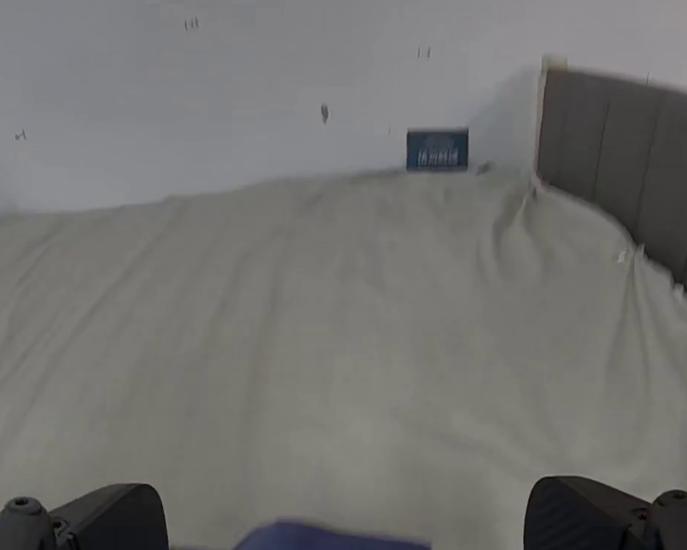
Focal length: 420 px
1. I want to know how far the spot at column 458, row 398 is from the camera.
Approx. 41.1 centimetres
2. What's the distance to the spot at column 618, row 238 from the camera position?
Approx. 62.3 centimetres
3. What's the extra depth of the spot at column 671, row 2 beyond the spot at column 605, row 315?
Approx. 38.4 centimetres
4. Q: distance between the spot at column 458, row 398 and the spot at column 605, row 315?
Approx. 24.9 centimetres
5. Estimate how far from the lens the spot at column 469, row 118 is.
Approx. 109.5 centimetres
